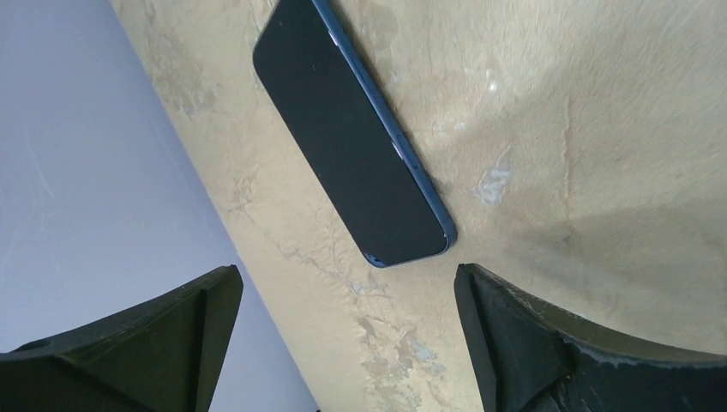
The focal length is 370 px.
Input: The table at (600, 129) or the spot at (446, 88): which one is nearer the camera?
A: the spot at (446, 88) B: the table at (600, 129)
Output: B: the table at (600, 129)
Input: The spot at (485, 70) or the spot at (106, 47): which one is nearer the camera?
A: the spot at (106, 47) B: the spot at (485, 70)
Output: B: the spot at (485, 70)
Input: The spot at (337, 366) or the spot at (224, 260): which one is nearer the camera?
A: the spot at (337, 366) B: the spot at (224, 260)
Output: A: the spot at (337, 366)
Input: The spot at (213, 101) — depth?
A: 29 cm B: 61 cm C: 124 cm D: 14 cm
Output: A: 29 cm
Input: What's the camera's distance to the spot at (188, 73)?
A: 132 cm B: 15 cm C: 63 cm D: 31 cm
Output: D: 31 cm
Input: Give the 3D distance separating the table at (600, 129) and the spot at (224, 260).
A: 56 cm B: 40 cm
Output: B: 40 cm
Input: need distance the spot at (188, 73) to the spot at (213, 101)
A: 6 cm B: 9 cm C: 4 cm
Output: C: 4 cm
